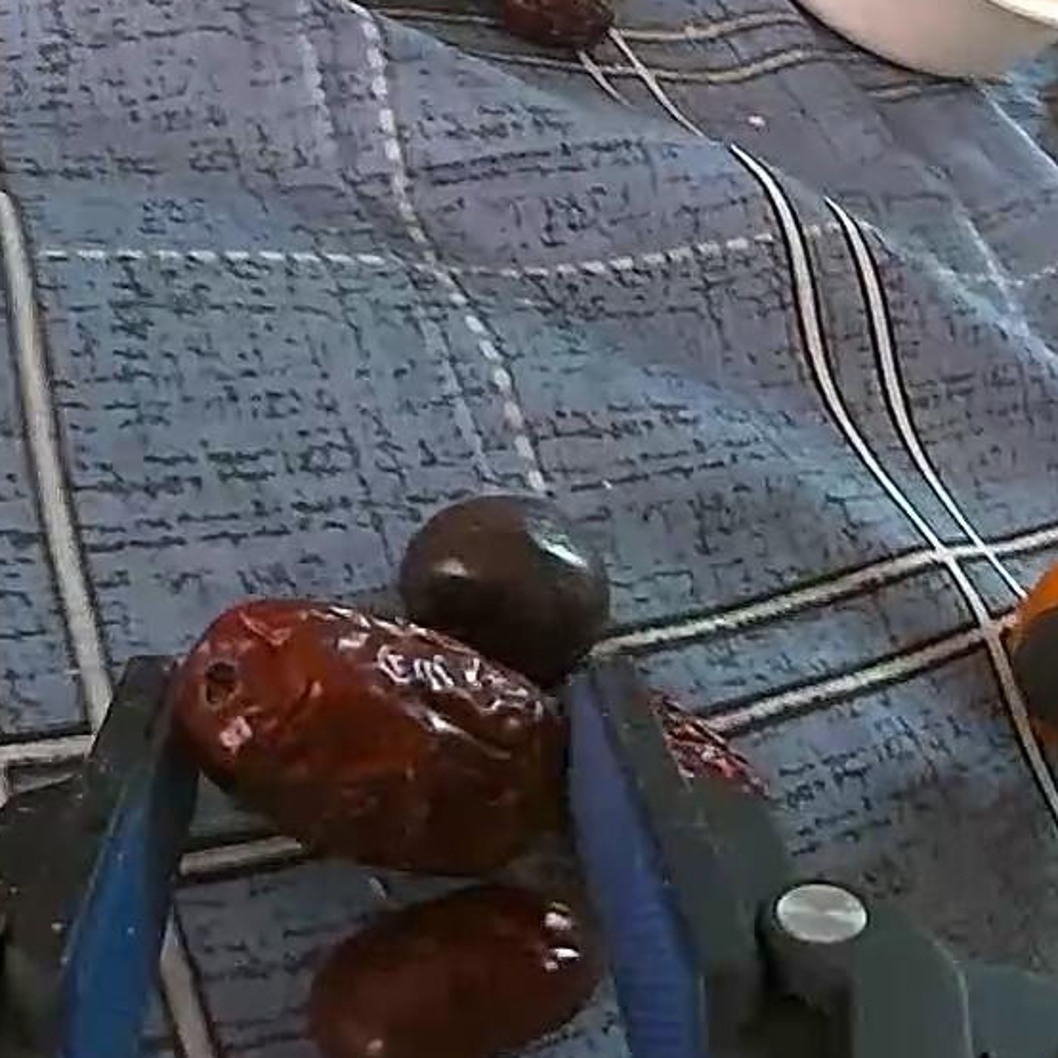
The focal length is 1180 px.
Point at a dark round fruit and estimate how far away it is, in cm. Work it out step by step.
Pixel: (505, 583)
Edges: (415, 531), (605, 629)
Size in pixels = sqrt((605 - 415)^2 + (629 - 531)^2) = 214 px
True size: about 2.6 cm
Depth = focal length * true size / size in pixels = 1180 * 2.6 / 214 = 14.3 cm
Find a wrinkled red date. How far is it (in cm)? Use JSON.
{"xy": [371, 761], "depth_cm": 10.8}
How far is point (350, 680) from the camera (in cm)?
11.0
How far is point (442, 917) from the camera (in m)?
0.112
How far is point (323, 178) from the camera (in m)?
0.197
